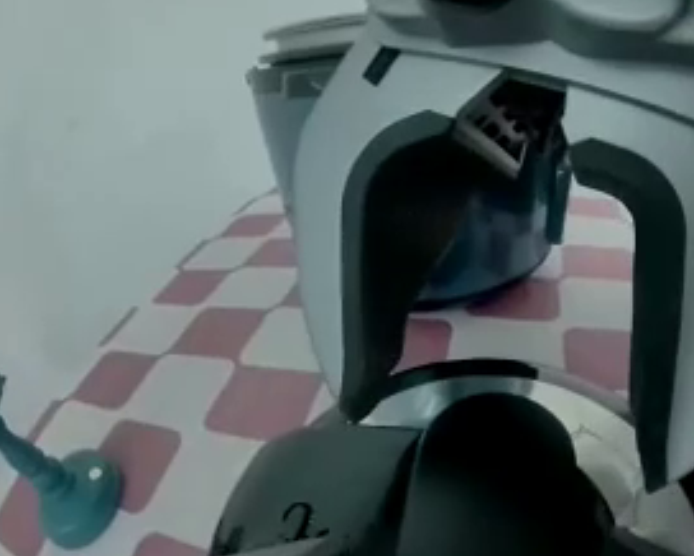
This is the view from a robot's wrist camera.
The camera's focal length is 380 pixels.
Where along the depth axis is the surface at (179, 269), counting from the camera, in cm? Format: JSON

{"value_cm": 50.8}

Where along the depth axis is the surface at (659, 225), counting from the camera, in cm? Format: JSON

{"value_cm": 7.9}

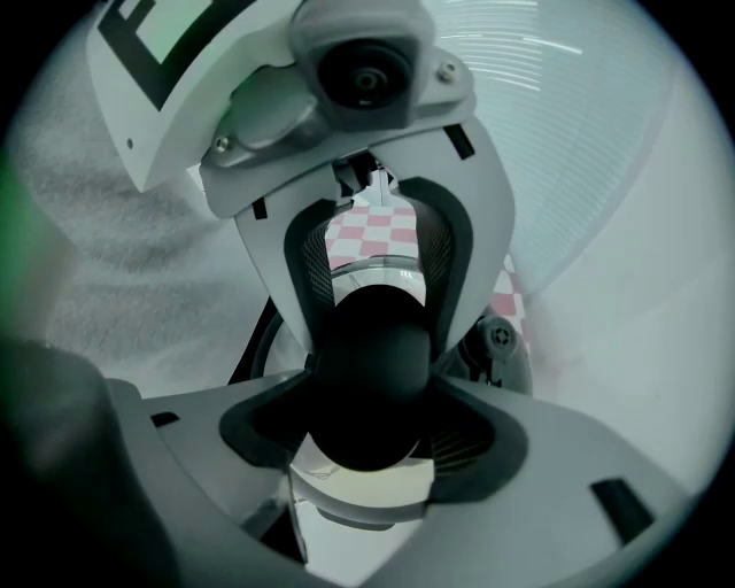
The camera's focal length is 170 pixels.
Where along the depth axis is the surface at (269, 226), counting from the camera, in cm? Format: JSON

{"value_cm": 7.5}

Where along the depth axis is the surface at (469, 265), counting from the camera, in cm? Format: JSON

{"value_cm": 7.7}

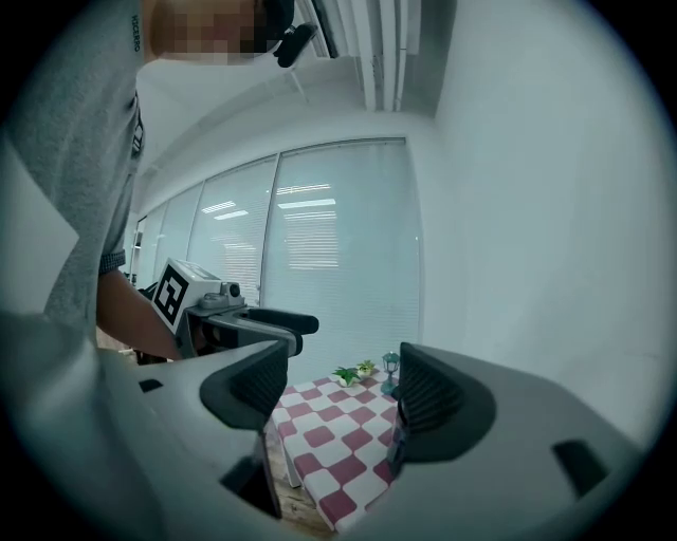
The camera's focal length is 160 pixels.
Where along the depth axis is the surface at (343, 191), counting from the camera, in cm? Format: JSON

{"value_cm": 107.0}

Where along the depth axis is the surface at (267, 320), counting from the camera, in cm? Format: JSON

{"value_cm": 20.5}

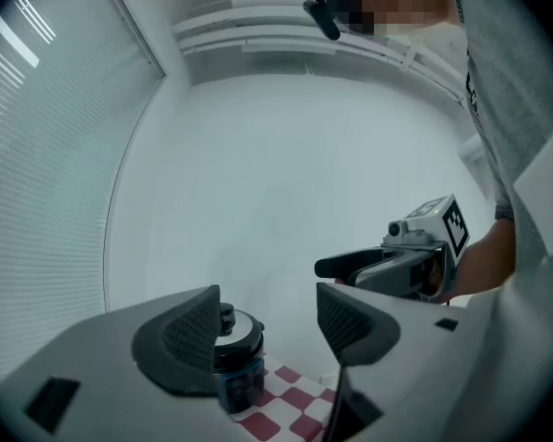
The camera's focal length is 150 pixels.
Where along the depth axis is the surface at (397, 211), counting from the camera, in cm? Format: JSON

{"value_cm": 78.7}

Where along the depth axis is the surface at (334, 297), counting from the camera, in cm? Format: JSON

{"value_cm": 7.4}

